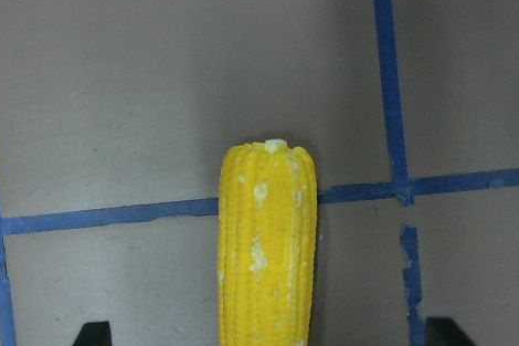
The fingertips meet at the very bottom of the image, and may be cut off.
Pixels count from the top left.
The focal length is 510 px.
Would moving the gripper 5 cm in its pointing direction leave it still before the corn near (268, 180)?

yep

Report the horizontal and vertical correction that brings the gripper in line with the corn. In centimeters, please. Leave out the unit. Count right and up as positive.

(0.9, 3.2)

